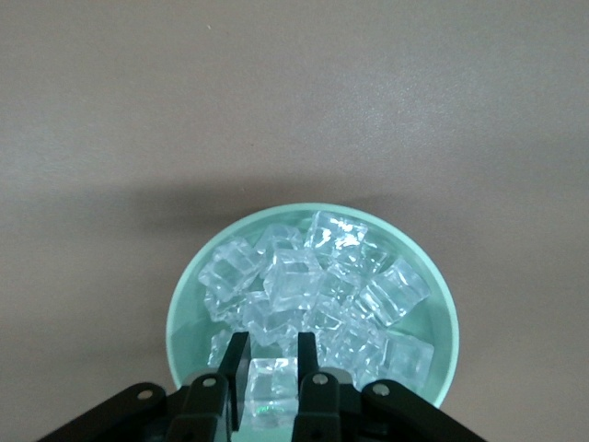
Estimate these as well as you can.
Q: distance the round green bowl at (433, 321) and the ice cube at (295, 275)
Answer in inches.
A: 3 in.
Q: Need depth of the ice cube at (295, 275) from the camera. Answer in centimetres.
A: 17 cm.
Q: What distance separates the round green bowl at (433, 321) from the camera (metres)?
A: 0.17 m.
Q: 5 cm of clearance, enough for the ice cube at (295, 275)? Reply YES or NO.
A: YES.
